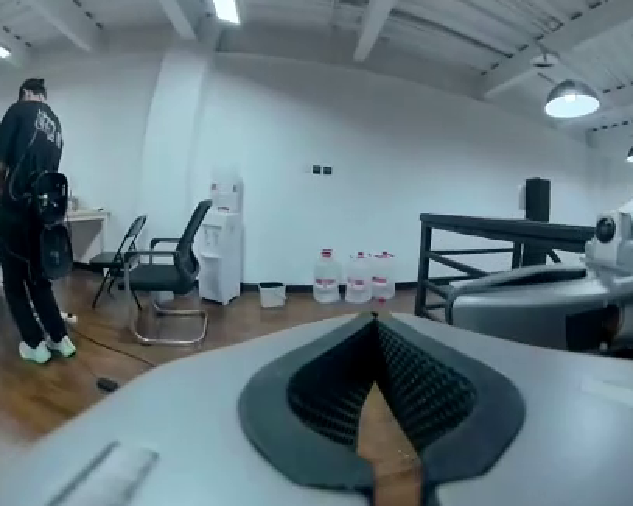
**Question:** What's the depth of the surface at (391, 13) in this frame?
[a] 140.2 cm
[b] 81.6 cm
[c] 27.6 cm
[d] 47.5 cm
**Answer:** a

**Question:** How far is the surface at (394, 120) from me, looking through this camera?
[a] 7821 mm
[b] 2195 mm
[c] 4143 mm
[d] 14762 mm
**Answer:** b

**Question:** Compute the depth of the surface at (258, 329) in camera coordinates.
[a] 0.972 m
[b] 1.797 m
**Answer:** b

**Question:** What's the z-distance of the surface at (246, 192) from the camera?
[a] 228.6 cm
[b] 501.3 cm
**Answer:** a

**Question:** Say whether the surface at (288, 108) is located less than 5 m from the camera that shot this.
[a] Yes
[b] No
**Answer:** a

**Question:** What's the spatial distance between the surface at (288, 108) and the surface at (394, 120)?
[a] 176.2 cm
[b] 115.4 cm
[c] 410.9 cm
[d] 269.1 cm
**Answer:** b

